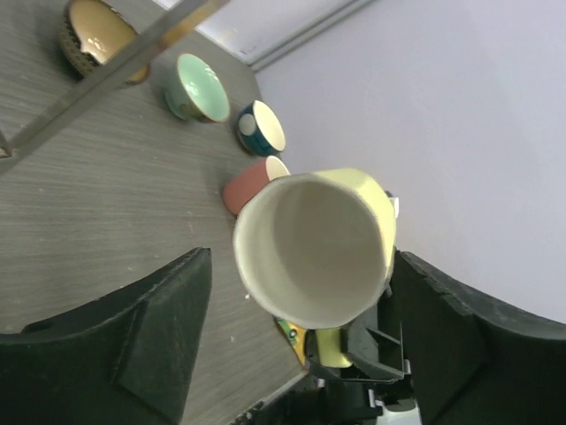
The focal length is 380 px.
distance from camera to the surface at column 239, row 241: 0.204 m.
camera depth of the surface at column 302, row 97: 0.957 m.
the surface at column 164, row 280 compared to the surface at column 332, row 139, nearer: The surface at column 164, row 280.
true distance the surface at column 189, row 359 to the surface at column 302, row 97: 0.899 m.
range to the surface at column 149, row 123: 0.573 m.
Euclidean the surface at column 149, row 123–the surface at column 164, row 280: 0.511 m.
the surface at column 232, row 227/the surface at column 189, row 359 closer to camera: The surface at column 189, row 359.
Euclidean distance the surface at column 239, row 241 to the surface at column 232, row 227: 0.452 m.
